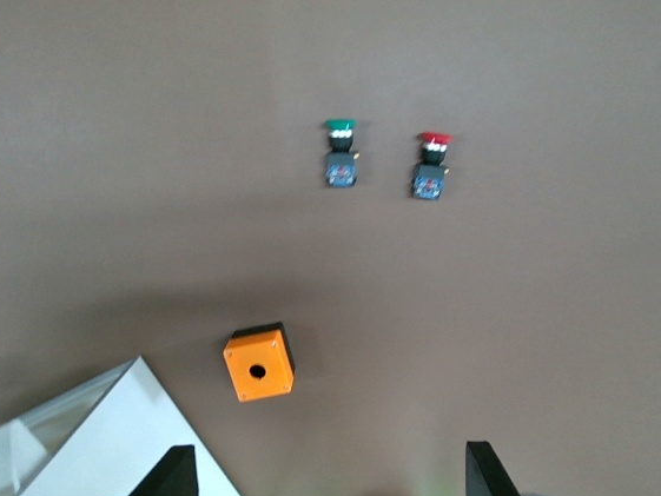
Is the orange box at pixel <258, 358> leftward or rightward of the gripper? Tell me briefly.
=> To reach the orange box at pixel <258, 358>, the hand has to go left.
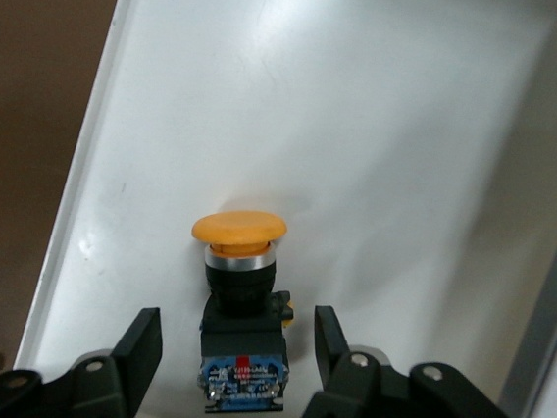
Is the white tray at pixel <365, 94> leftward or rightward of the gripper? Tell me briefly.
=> To reach the white tray at pixel <365, 94>, the hand has to go right.
